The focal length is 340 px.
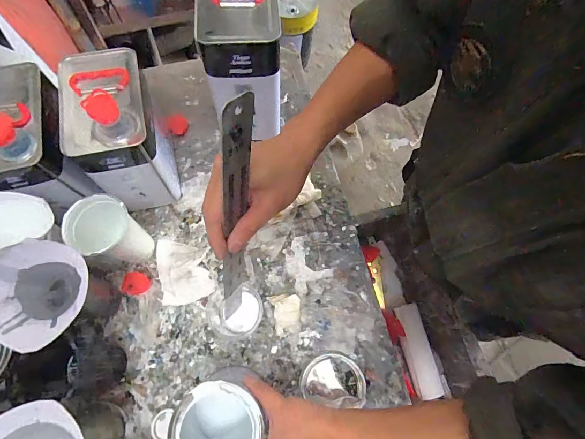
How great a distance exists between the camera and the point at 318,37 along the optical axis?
178.9 centimetres

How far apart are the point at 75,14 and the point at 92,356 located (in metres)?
0.859

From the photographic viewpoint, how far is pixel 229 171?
262 mm

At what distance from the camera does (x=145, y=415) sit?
500 millimetres

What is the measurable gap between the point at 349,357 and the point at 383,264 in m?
0.298

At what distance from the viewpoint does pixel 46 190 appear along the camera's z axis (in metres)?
0.487

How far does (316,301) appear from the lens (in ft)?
1.824

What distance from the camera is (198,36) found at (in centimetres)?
42.2

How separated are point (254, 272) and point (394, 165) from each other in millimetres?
1282

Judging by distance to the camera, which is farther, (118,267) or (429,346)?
(429,346)

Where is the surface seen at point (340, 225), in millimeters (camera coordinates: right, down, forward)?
(87, 10, 612)

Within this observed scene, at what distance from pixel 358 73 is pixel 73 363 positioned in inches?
20.11

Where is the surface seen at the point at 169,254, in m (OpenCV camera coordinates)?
(-0.209, 0.058, 0.572)

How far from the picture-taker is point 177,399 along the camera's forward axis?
1.671 feet

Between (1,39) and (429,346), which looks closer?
(1,39)

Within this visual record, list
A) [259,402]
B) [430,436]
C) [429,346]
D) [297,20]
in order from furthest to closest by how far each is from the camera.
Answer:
[297,20] > [429,346] > [259,402] > [430,436]

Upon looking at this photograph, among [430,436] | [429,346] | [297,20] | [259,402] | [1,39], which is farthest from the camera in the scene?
[297,20]

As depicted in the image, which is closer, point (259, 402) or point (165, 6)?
point (259, 402)

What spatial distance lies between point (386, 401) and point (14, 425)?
1.558 ft

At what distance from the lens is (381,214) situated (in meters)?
0.699

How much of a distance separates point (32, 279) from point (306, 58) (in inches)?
63.52

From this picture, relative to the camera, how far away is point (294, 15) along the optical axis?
1462mm

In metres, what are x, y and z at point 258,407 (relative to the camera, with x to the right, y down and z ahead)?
(-0.040, 0.221, 0.397)
